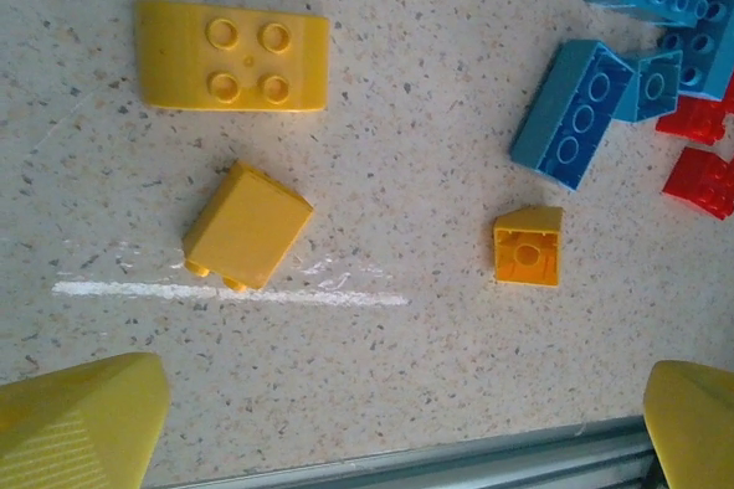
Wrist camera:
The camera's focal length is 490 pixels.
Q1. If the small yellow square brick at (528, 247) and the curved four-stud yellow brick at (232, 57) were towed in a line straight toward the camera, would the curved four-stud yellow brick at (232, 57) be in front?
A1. yes

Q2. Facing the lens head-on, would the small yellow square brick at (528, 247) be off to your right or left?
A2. left

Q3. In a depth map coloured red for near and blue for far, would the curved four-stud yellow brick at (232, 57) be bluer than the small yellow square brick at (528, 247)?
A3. no

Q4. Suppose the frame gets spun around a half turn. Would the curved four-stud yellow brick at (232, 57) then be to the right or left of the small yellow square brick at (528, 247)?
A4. right

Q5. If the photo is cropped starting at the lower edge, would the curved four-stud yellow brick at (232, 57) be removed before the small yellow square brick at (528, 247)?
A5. no

